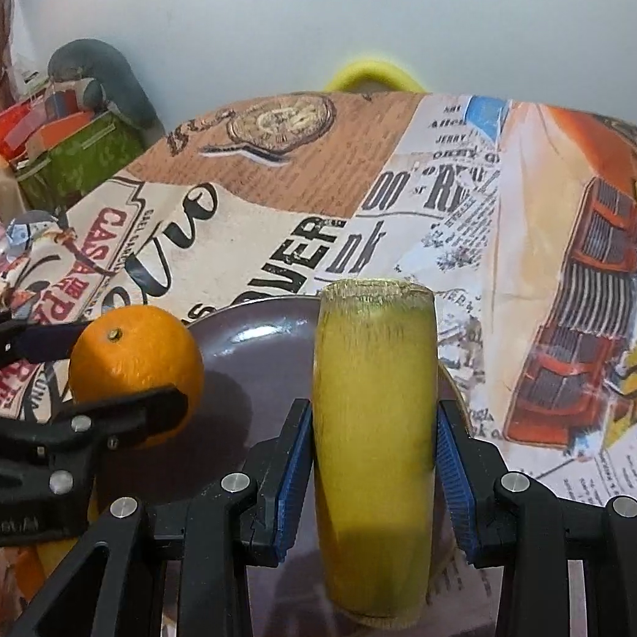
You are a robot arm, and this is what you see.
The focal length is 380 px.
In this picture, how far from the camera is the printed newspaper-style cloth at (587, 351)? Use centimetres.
19.4 cm
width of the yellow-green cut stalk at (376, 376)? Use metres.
0.034 m
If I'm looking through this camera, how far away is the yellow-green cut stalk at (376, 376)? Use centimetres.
9.9 cm
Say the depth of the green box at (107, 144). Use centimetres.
109.2 cm
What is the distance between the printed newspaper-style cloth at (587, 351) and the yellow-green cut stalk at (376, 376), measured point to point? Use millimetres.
156 mm
